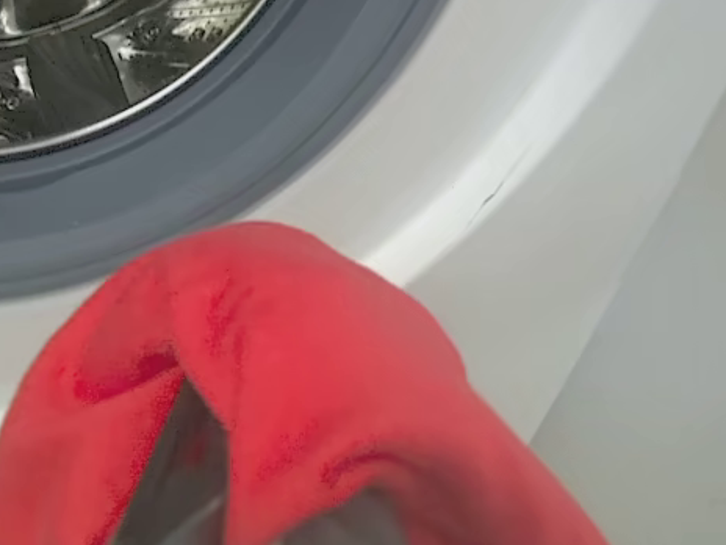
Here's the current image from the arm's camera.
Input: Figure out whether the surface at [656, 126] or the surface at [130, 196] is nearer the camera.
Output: surface at [130, 196]
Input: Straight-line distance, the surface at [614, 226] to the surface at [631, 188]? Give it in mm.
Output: 26
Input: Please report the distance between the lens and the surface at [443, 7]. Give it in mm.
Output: 297
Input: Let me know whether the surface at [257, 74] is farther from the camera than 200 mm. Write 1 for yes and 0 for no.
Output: 1
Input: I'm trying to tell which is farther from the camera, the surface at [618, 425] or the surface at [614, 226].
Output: surface at [618, 425]
